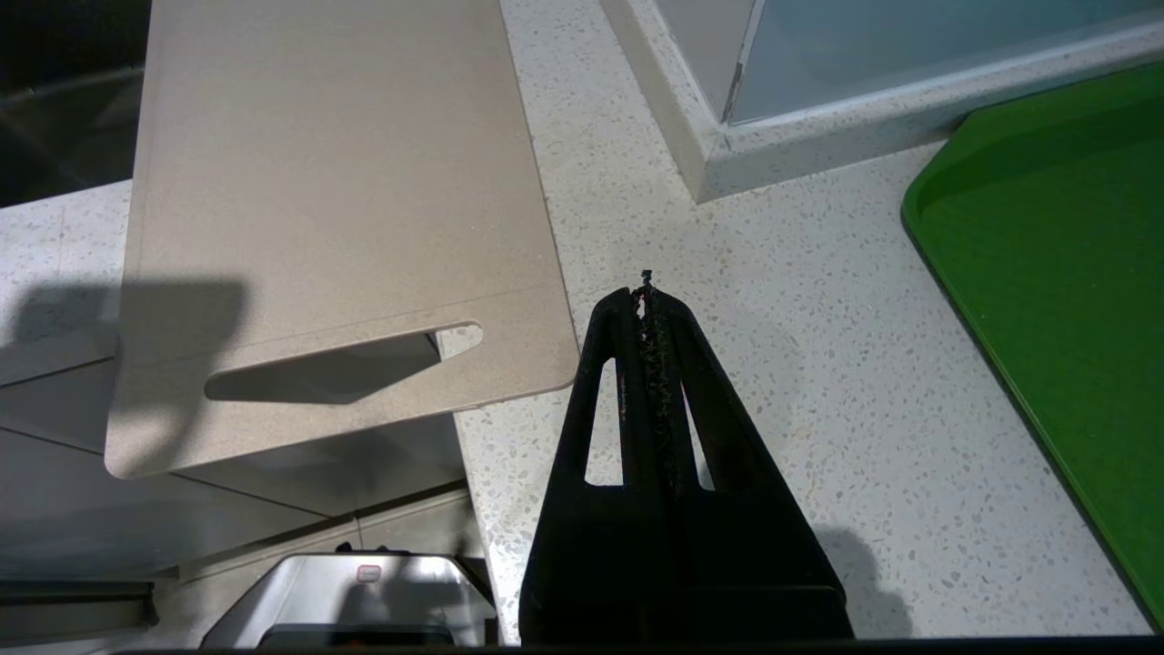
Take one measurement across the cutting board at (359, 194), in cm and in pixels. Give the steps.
Physical span ≈ 24.6 cm
Edges: (127, 243), (533, 159)
Apparent span = √((533 - 127)² + (243 - 159)²) = 415 px
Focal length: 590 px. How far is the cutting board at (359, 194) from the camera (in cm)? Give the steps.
Depth = focal length · physical span / apparent span = 590 · 24.6 / 415 = 35.0 cm
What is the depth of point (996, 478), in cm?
27.1
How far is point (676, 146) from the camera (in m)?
0.360
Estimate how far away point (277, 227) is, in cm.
34.5
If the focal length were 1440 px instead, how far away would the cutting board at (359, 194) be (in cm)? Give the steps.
Depth = focal length · physical span / apparent span = 1440 · 24.6 / 415 = 85.4 cm
